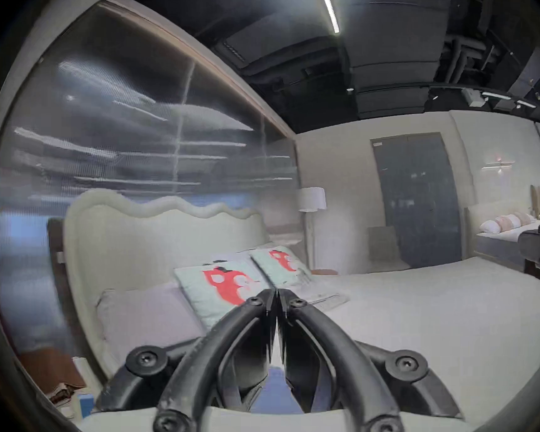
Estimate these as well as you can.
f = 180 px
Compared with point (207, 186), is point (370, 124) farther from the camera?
Yes.

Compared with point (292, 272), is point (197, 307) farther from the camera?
No.

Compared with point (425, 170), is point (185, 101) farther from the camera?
No.

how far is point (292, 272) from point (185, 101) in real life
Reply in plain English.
~4.8 ft

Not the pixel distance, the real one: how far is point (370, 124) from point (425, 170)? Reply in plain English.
Best guess: 4.2 ft.

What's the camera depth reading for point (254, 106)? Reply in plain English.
6.7 ft.

